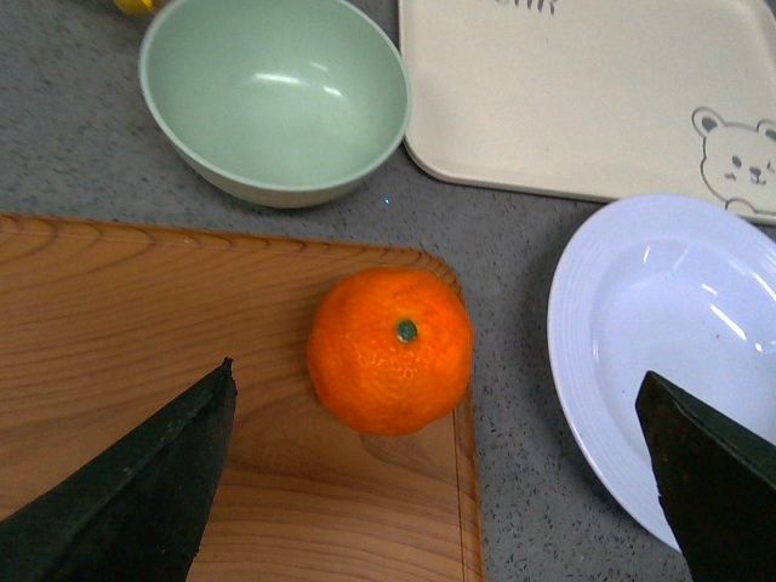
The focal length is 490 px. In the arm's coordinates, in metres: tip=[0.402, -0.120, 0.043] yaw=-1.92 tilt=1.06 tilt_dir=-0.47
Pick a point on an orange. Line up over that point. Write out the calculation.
Orange: at (391, 352)
Where the gripper would land: (339, 490)
Error right in the image ≈ 0.007 m
Error up in the image ≈ 0.039 m
Image right, in the arm's axes = (cos(yaw), sin(yaw)) = (cos(-1.92), sin(-1.92)) = (-0.342, -0.940)
Image up, in the arm's axes = (-sin(yaw), cos(yaw)) = (0.940, -0.342)
Move = error right × image right + error up × image up = 0.007 × (-0.342, -0.940) + 0.039 × (0.940, -0.342) = (0.034, -0.020) m
New position = tip + move = (0.402, -0.120) + (0.034, -0.020) = (0.436, -0.140) m
Length of the move = √(0.034² + (-0.020)²) = 0.039 m
Already lined up (within 0.02 m)? 0.039 ≥ 0.02, so no
